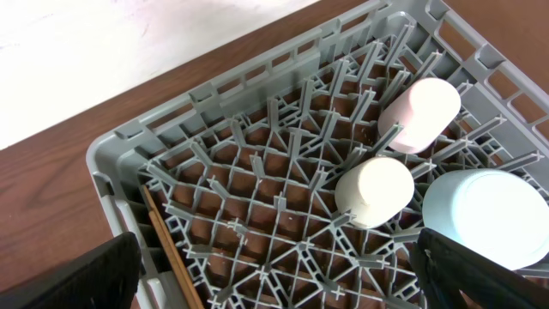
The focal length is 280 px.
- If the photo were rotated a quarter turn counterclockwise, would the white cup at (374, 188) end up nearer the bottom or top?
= top
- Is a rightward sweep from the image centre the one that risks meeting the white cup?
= yes
